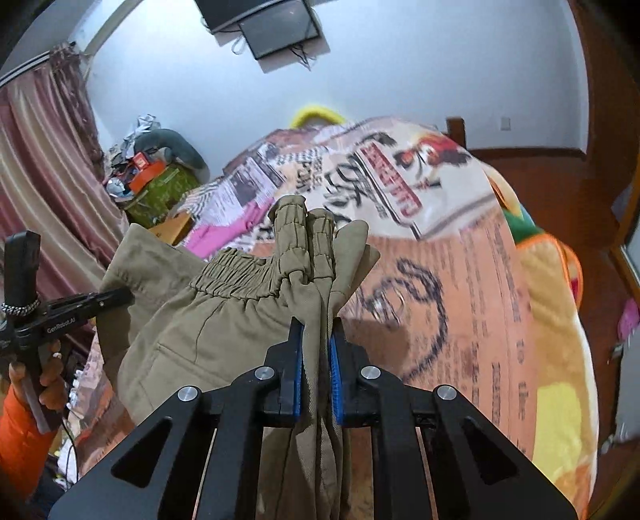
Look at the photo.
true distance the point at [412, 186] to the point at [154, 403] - 0.478m.
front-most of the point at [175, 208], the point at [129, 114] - The point at [175, 208].
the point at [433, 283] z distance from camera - 0.272m.
